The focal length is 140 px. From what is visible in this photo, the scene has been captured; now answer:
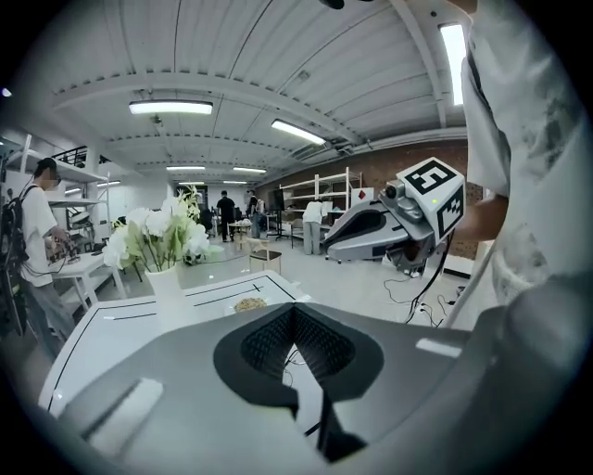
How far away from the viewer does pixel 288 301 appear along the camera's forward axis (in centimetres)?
43.1

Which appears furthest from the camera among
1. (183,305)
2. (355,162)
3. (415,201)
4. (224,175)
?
(224,175)

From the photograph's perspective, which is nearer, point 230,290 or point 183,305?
point 183,305

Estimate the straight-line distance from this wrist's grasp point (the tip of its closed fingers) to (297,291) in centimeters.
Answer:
40.9

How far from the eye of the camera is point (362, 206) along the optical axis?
20.1 centimetres

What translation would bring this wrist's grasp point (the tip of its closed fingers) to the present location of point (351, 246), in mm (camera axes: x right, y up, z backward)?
(63, 38, -48)

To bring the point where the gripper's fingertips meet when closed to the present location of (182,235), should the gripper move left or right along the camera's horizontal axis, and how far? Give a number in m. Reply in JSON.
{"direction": "left", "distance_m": 0.181}

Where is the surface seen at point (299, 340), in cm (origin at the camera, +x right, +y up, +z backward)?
(0.6, -8.4, -9.4)

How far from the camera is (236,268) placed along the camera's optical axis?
8.354ft

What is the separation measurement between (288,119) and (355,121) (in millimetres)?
1390

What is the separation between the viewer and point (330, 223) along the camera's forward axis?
4.062m

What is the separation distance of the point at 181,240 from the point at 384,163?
3856mm

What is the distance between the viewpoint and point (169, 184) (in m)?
4.058

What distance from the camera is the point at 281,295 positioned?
0.464 m

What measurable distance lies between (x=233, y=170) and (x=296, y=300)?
5289 mm

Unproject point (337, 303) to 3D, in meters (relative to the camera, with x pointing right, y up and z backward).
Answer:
(0.560, -0.868, -1.559)

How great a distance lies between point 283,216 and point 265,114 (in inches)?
139.33

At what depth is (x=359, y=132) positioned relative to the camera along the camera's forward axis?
2.706m

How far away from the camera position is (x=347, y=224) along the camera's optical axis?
0.193m

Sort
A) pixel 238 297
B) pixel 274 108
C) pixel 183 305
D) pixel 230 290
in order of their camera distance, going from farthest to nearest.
pixel 274 108 → pixel 230 290 → pixel 238 297 → pixel 183 305

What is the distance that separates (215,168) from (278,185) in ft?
8.152

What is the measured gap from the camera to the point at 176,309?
18.5cm

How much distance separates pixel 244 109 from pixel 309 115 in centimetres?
119.5

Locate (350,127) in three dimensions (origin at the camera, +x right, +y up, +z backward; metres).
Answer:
(1.323, 2.389, -2.566)

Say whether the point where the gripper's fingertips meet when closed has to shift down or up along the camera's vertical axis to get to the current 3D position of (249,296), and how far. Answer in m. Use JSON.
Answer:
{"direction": "down", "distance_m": 0.155}

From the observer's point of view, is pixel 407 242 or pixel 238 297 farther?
pixel 238 297
